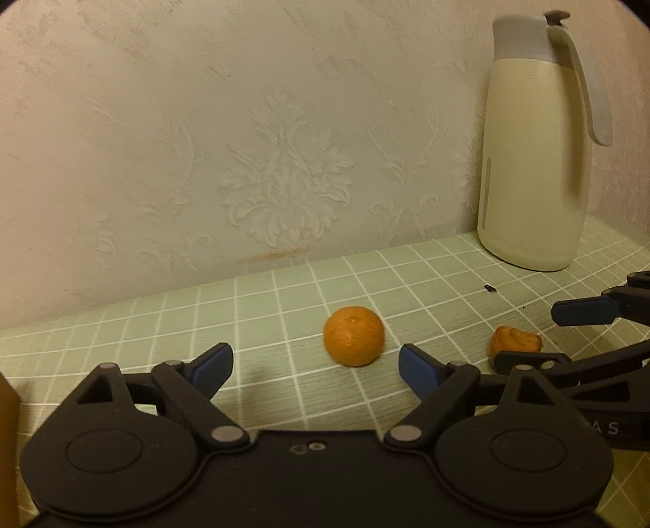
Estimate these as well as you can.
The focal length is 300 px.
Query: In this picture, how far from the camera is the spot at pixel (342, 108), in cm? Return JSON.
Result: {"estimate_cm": 27.2}
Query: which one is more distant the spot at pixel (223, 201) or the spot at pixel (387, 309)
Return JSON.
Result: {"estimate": "spot at pixel (223, 201)"}
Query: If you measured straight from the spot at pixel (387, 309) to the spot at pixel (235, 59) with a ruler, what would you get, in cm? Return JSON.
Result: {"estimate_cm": 26.9}
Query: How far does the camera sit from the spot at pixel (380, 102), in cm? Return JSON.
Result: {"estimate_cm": 27.6}
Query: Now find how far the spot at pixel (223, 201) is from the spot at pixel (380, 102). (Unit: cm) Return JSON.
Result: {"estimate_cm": 19.3}
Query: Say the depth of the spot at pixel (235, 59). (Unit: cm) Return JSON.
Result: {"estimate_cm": 22.5}
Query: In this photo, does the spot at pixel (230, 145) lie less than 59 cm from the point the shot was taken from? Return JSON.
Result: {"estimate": true}
